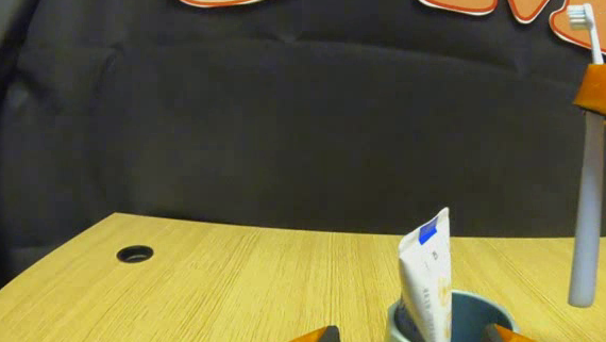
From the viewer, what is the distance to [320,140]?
1.621ft

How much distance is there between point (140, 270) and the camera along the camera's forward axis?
1.331 ft

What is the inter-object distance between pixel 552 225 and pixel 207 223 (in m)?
0.610

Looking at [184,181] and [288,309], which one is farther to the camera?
[184,181]

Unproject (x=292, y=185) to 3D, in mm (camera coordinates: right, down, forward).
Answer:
(-16, 25, 521)

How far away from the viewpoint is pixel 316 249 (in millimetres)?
481

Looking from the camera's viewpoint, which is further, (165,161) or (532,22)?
(165,161)

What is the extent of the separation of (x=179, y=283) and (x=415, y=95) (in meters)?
0.423

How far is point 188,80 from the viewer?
49.3cm

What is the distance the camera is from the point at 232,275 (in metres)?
0.405

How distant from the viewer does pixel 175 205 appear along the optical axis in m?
0.557

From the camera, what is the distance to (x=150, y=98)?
50.6 centimetres

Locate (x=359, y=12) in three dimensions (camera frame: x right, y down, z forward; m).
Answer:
(0.062, -0.255, 0.432)

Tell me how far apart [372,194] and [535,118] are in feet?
0.964

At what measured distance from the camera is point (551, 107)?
42.0 cm

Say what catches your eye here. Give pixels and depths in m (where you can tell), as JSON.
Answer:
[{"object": "white toothbrush", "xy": [587, 214]}, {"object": "white toothpaste tube", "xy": [425, 278]}, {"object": "table", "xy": [211, 310], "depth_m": 0.333}]

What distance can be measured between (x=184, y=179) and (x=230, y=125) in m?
0.129

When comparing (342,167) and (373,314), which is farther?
(342,167)
